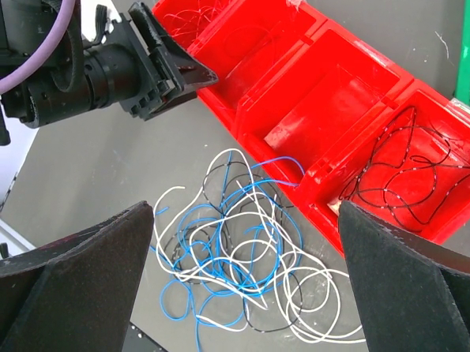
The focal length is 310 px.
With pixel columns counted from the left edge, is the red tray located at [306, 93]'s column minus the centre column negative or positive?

positive

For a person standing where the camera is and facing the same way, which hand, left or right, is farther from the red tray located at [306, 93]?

left

